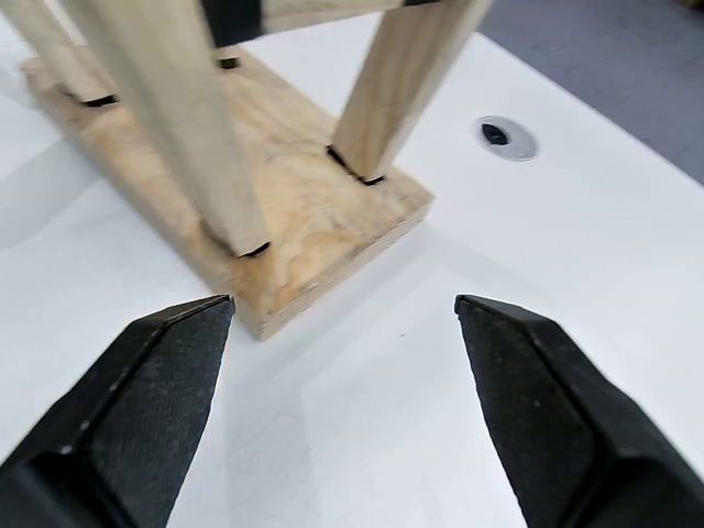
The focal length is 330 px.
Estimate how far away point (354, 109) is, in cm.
17.8
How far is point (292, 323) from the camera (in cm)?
17.9
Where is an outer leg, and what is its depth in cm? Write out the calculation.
Pixel: (72, 66)
Edges: (42, 59), (70, 36)
Apparent size = √((70 - 42)² + (59 - 36)²) = 36 px
Physical size ≈ 1.9 cm
Distance = focal length × physical size / apparent size = 330 × 1.9 / 36 = 17.4 cm
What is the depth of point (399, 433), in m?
0.160
